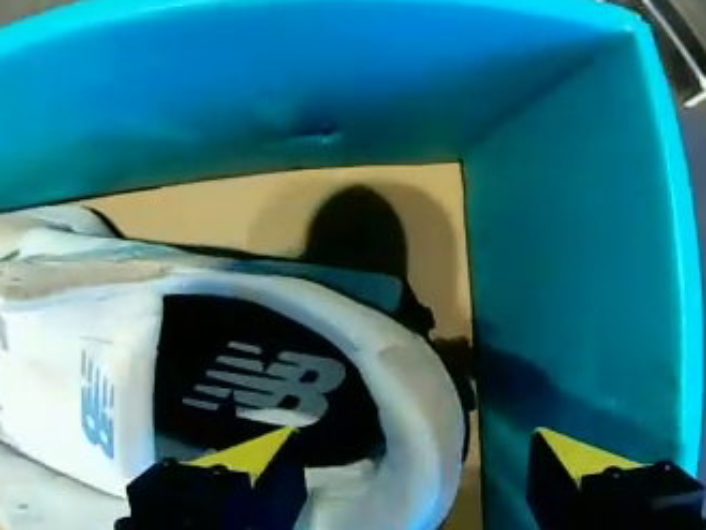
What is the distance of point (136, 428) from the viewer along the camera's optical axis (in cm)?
10.1

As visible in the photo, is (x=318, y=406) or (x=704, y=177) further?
(x=704, y=177)

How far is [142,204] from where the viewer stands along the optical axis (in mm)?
200

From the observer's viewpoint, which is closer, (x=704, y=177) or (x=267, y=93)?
(x=267, y=93)

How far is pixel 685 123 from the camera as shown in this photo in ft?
0.777

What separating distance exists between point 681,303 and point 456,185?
0.143 m

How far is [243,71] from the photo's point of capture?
102 mm

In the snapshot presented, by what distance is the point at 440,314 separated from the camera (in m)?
0.211

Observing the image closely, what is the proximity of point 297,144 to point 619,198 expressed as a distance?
0.116m

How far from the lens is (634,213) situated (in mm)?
92

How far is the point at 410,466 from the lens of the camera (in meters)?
0.088

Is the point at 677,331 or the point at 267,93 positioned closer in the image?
the point at 677,331

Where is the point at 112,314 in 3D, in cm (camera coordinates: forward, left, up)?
(11.0, 6.6, -1.3)

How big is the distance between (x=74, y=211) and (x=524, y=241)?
20.2 centimetres

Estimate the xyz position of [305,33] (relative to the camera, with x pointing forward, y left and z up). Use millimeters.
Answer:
(88, 11, 49)

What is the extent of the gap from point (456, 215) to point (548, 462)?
5.60 inches

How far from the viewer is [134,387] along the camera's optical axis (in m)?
0.104

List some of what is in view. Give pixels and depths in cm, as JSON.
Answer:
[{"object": "grey sneaker", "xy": [89, 393], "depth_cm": 10.5}]
